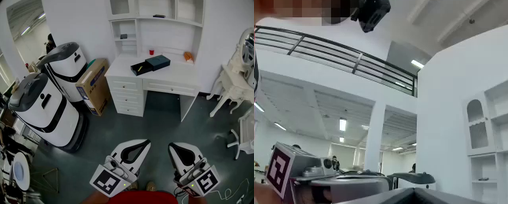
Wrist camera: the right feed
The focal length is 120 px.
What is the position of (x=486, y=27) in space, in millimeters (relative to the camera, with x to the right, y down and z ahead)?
(2770, -2384, 2383)

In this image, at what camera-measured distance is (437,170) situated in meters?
1.269

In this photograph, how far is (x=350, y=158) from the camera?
553.8cm

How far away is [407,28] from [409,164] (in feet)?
18.465

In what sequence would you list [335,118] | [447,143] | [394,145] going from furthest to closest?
[394,145] → [335,118] → [447,143]

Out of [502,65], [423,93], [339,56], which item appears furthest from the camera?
[339,56]

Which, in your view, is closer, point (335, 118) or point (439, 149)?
point (439, 149)

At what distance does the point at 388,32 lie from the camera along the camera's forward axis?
3.565 m

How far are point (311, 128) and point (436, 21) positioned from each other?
5.823 meters

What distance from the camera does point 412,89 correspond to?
266.0 cm

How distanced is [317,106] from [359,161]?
3.886m

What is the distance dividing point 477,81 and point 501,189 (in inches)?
47.46

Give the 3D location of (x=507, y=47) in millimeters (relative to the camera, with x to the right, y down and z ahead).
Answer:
(1319, -716, 828)

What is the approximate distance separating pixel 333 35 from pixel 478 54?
321.2cm

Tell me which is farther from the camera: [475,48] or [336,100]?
[336,100]

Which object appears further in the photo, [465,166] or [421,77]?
[421,77]

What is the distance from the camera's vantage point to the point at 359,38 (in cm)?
319.0

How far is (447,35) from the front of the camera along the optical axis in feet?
11.752

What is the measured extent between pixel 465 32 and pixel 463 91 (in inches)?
127.88

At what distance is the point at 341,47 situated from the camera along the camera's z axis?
266.3 cm

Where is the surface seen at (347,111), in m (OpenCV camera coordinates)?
(-0.818, 0.212, 2.949)

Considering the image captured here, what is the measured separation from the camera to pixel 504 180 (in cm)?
46.3

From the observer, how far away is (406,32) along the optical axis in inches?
146.08
